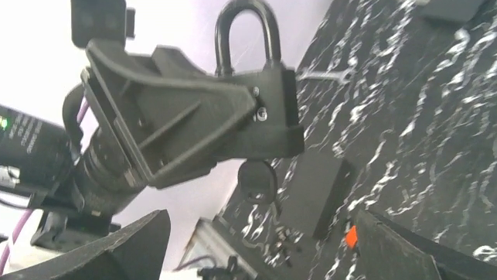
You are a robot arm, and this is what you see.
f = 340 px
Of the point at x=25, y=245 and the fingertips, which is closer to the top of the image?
The fingertips.
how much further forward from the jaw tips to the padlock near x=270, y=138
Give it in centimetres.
4.9 centimetres.
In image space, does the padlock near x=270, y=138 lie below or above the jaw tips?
Above.
